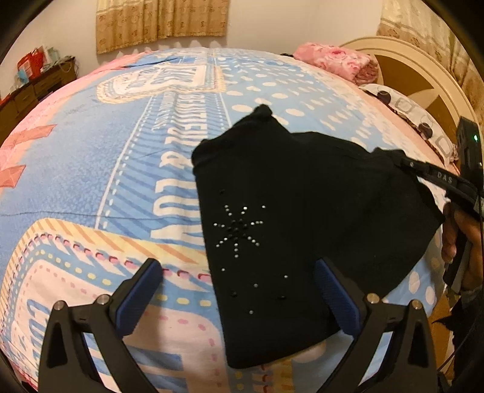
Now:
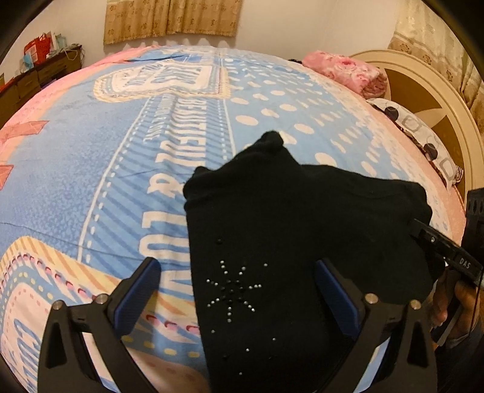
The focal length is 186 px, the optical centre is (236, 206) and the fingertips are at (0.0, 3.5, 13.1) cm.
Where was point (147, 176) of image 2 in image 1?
[158, 155]
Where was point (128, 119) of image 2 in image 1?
[134, 115]
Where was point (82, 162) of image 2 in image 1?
[97, 151]
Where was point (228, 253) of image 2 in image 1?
[232, 202]
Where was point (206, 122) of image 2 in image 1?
[206, 112]
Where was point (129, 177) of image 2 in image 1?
[142, 157]
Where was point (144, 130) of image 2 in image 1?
[151, 122]
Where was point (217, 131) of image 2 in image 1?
[216, 118]
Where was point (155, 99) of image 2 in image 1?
[158, 97]
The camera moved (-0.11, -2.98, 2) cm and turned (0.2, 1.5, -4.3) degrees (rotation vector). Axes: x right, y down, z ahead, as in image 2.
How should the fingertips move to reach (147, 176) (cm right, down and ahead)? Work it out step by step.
Match in image 1: (158, 155)
Lens distortion: too large to triangulate
Depth by eye: about 14.4 cm
Right of the camera: about -7.6 cm
Down from the camera: about -2.6 cm
From the fingertips = (right, down, depth) - fingertips = (-7.6, -2.6, 14.4) - (0.0, 3.5, 13.1) = (-7.6, -6.1, 1.3) cm
Between the fingers? no
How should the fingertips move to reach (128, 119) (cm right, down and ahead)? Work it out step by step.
Match in image 1: (134, 115)
Lens distortion: too large to triangulate
Depth by eye: about 19.7 cm
Right of the camera: about -14.5 cm
Down from the camera: about -11.7 cm
From the fingertips = (right, down, depth) - fingertips = (-14.5, -11.7, 19.7) - (0.0, 3.5, 13.1) = (-14.5, -15.2, 6.6) cm
Between the fingers? no
